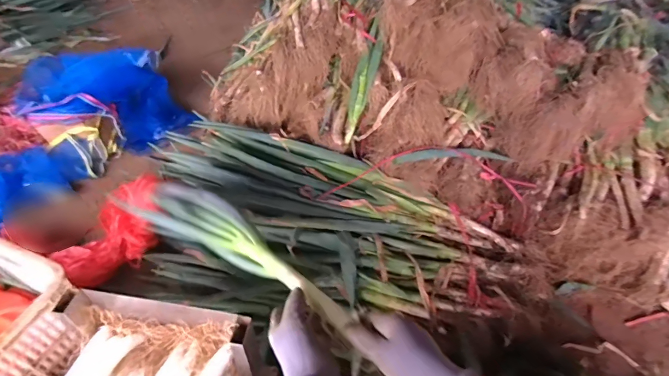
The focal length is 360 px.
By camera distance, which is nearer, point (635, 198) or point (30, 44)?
point (635, 198)

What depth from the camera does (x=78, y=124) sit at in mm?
1058

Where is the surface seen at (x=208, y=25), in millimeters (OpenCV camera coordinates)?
(-707, -911, 1939)

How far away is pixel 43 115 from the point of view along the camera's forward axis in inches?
39.61

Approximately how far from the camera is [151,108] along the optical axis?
1206 millimetres

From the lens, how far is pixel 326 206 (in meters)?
0.884

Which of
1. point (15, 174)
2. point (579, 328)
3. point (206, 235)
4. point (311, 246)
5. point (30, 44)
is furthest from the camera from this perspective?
point (30, 44)

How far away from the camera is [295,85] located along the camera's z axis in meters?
1.069

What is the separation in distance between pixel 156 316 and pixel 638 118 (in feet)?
3.905

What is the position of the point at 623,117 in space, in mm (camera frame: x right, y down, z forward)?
(734, -181, 954)

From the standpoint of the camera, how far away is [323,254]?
2.618ft

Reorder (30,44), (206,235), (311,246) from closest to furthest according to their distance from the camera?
(206,235) < (311,246) < (30,44)

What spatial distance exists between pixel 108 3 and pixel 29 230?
74.96 inches

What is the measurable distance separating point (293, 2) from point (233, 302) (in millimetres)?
869

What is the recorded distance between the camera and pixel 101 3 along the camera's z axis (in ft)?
7.176

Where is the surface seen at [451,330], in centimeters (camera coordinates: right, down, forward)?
(25.4, 31.1, 80.8)

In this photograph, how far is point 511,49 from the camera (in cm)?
96.9

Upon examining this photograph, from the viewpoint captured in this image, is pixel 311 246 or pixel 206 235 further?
pixel 311 246

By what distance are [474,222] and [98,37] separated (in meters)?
1.977

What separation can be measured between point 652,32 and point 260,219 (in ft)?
4.211

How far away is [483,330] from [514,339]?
73 mm

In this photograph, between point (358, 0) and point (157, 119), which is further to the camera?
point (157, 119)

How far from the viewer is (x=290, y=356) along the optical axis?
37.2 centimetres
